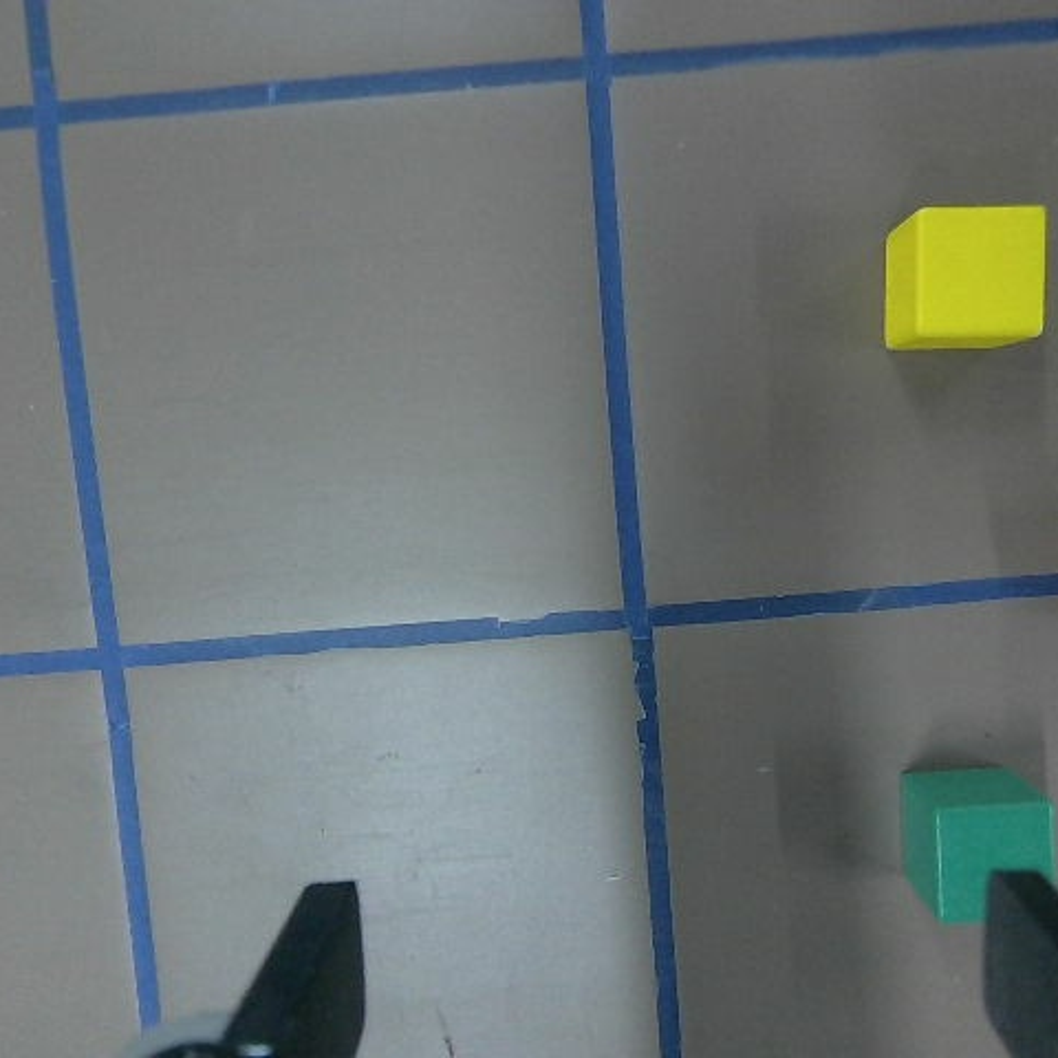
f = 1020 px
On screen, must the yellow cube at pixel column 964, row 276 move down or up to reach the green block at pixel column 973, row 821? down
If we moved the green block at pixel column 973, row 821 instead of the camera, which way sideways would it need to go to be horizontally centred in the photo? left
Does the yellow cube at pixel column 964, row 276 measure more than 4.8 inches in width? Yes or no? no
